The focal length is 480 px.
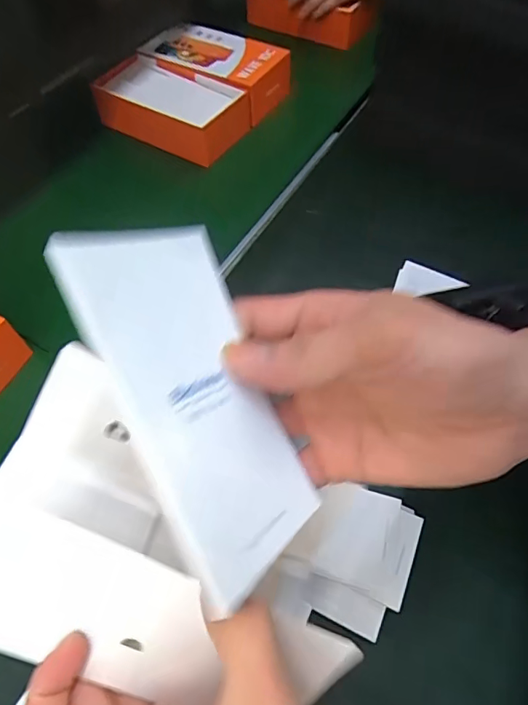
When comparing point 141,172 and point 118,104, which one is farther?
point 141,172

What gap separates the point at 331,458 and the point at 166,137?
0.530 m

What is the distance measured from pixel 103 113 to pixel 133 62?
9.5cm

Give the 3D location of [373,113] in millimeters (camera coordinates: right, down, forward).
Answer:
(138, -301, 608)

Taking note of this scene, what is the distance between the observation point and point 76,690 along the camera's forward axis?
207 millimetres

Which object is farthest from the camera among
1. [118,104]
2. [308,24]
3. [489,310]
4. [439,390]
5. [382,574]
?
[308,24]

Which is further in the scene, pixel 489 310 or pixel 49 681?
pixel 489 310

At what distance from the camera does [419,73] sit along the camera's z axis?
54.8cm

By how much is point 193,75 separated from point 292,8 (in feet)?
0.758

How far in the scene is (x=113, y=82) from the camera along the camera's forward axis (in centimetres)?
62.5

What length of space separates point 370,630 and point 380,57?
0.575 m

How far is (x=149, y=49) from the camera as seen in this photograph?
0.669 metres

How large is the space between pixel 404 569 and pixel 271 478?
8.03 inches

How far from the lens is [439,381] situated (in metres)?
0.170

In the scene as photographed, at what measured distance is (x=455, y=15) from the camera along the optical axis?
450 millimetres

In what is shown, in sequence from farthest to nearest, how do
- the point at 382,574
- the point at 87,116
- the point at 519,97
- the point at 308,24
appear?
the point at 308,24, the point at 87,116, the point at 519,97, the point at 382,574

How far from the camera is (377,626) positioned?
0.330 meters

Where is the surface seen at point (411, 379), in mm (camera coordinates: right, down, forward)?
(52, 9, 170)

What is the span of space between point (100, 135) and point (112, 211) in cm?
10.6

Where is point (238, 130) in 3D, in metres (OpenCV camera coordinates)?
(-0.034, -0.288, 0.626)

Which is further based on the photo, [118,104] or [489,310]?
[118,104]

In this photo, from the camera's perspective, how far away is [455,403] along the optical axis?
0.173 meters

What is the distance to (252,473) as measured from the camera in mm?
176
